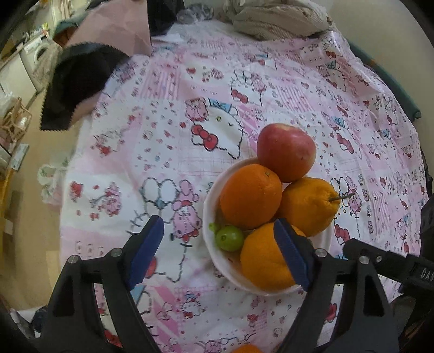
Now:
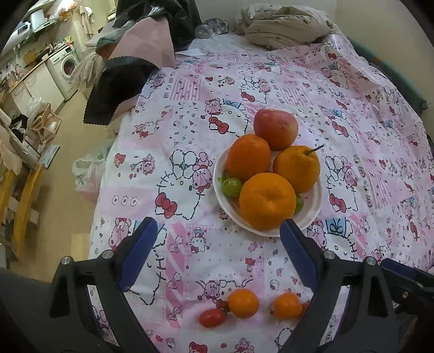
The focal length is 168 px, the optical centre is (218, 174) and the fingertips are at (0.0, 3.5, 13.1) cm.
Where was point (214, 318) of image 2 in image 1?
out of view
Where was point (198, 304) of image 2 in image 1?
out of view
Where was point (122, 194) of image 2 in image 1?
[86, 241]
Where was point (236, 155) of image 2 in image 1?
[237, 196]
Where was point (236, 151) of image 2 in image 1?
[237, 191]
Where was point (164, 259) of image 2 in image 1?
[154, 327]
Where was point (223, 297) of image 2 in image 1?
[225, 352]
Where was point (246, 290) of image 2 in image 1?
[249, 342]
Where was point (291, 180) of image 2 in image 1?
[305, 229]
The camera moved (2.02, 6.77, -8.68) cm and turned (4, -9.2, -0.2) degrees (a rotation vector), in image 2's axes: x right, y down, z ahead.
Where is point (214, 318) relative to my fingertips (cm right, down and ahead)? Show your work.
Same point in image 1: out of view, so can't triangulate
Estimated depth ≈ 15.5 cm
Right of the camera ≈ -0.5 cm
Down from the camera ≈ 18.5 cm
Offset = (right, down, depth) − fingertips = (-0.5, 18.5, 15.5) − (0.0, 3.5, 13.1) = (-0.5, 15.0, 2.4) cm
Is that point where the fingertips would close? no
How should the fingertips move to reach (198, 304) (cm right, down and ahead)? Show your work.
Same point in image 1: out of view, so can't triangulate
Estimated depth ≈ 18.2 cm
Right of the camera ≈ -2.8 cm
Down from the camera ≈ 18.3 cm
Offset = (right, down, depth) − fingertips = (-2.8, 18.3, 18.2) − (0.0, 3.5, 13.1) = (-2.8, 14.8, 5.1) cm
Is that point where the fingertips would close? no
